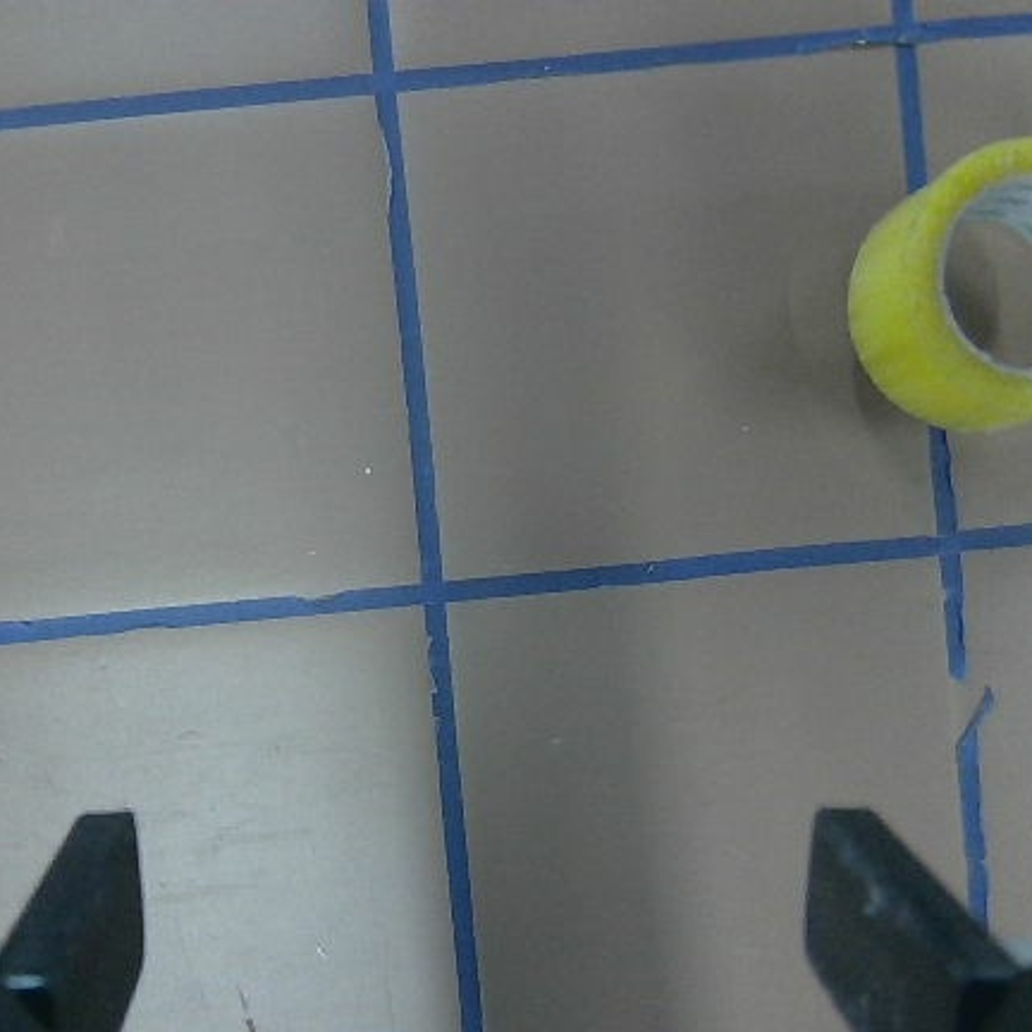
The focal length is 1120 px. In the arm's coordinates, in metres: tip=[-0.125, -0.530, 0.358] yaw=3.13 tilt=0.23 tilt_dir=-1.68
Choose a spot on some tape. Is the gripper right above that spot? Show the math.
Tape: at (1023, 185)
Where the gripper would land: (418, 672)
Error right in the image ≈ 0.256 m
Error up in the image ≈ 0.205 m
Image right, in the arm's axes = (cos(yaw), sin(yaw)) = (cos(3.13), sin(3.13)) = (-1.000, 0.012)
Image up, in the arm's axes = (-sin(yaw), cos(yaw)) = (-0.012, -1.000)
Move = error right × image right + error up × image up = 0.256 × (-1.000, 0.012) + 0.205 × (-0.012, -1.000) = (-0.258, -0.202) m
Target = tip + move = (-0.125, -0.530) + (-0.258, -0.202) = (-0.383, -0.732) m
Distance to move = √((-0.258)² + (-0.202)²) = 0.328 m
Lined up (within 0.02 m)? 0.328 ≥ 0.02, so no
